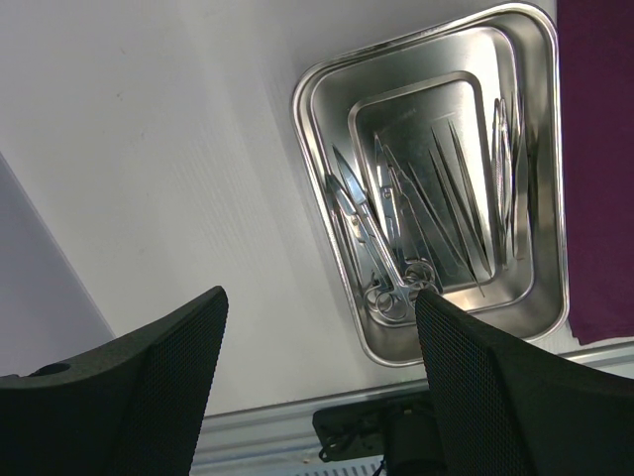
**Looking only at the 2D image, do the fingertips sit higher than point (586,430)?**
yes

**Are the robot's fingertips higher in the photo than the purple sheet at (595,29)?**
no

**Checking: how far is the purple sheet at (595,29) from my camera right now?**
around 244 mm

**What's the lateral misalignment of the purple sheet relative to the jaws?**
174 mm right

